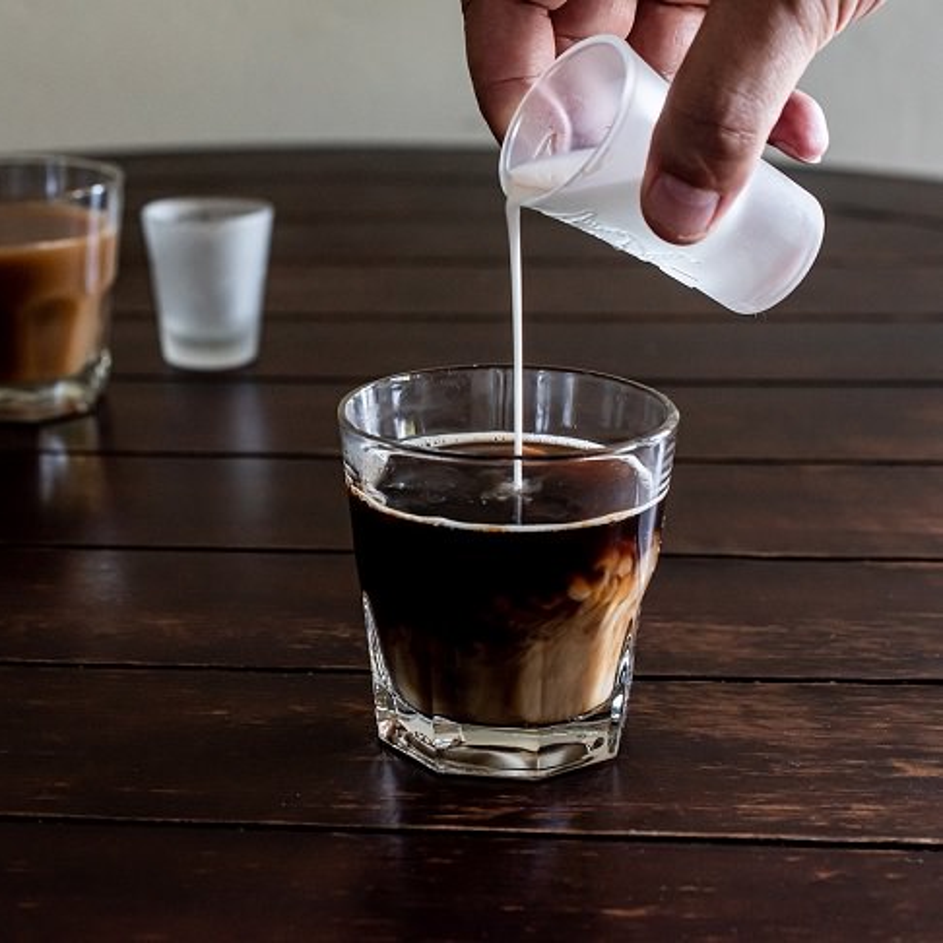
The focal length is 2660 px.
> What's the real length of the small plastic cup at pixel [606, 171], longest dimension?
approx. 7.7 cm
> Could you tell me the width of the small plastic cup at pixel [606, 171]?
approx. 3.9 cm
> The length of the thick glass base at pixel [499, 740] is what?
approx. 5.4 cm
